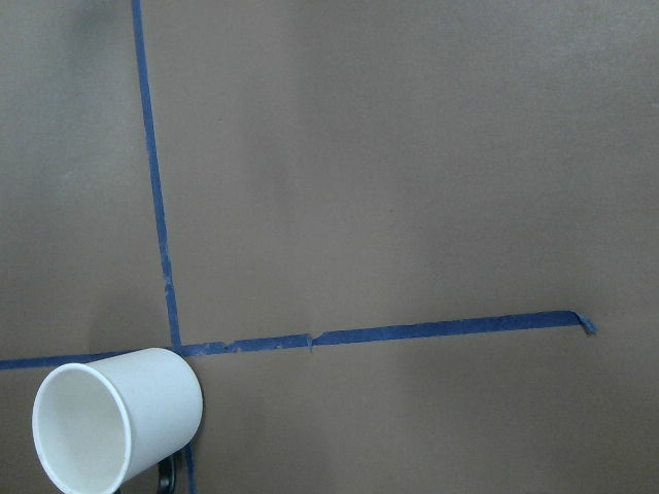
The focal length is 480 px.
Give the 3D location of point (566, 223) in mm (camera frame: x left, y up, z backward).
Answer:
(-144, 13, -291)

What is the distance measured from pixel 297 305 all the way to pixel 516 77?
21.7 centimetres

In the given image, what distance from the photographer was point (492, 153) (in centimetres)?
30.8

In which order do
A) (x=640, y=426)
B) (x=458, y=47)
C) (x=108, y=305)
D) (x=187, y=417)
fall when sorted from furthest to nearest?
1. (x=108, y=305)
2. (x=187, y=417)
3. (x=458, y=47)
4. (x=640, y=426)

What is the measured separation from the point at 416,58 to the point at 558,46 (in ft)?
0.291

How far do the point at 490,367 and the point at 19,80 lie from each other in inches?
20.29

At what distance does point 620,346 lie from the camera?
0.280 m

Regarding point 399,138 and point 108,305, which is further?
point 108,305

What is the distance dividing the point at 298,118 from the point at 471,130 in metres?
0.128

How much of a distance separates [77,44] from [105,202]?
0.155m

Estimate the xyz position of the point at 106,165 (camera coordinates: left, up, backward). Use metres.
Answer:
(0.204, 0.073, -0.434)

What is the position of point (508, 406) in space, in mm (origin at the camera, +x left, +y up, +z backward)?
(-113, -102, -303)

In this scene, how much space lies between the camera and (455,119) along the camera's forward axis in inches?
12.46

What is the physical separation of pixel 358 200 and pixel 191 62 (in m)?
0.192

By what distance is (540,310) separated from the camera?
11.67 inches

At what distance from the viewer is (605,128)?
0.931 ft

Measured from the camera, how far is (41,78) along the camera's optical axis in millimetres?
468

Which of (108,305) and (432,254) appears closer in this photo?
(432,254)

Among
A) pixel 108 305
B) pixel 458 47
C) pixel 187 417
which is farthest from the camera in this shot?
pixel 108 305

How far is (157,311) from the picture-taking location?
1.346 ft

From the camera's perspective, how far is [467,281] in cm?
31.3

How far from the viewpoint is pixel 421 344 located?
32.4 cm
